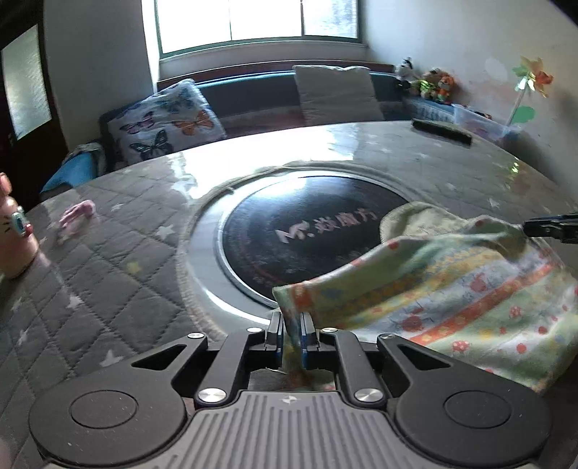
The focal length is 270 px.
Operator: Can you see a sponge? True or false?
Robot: False
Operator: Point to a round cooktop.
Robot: (303,235)
